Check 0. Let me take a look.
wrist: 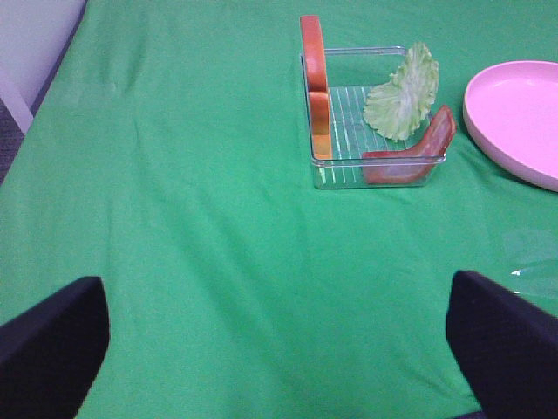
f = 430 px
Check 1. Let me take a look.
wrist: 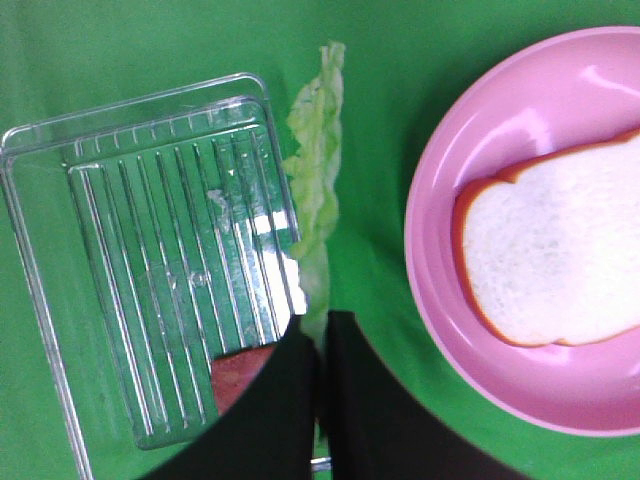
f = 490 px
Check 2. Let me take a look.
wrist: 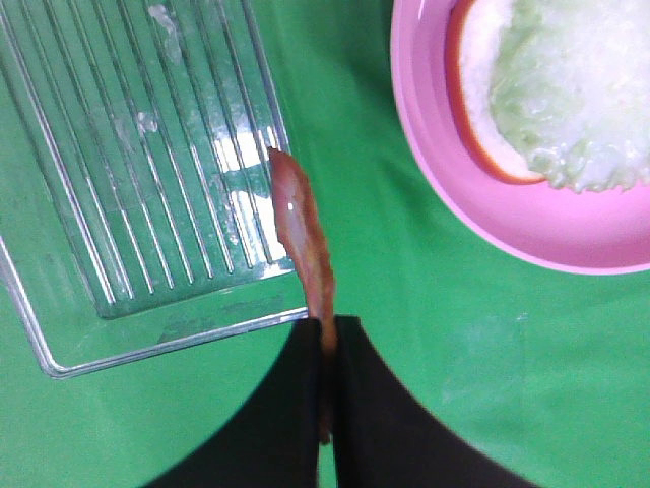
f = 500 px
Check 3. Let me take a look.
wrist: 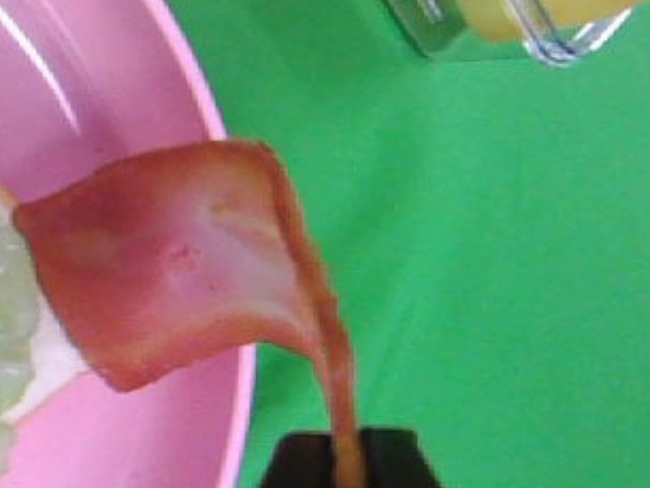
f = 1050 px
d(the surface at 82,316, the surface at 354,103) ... 0.100 metres.
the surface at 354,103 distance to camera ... 0.257 metres.
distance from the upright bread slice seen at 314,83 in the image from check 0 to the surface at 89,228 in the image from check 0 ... 0.263 metres.
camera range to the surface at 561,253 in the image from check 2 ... 0.244 metres.
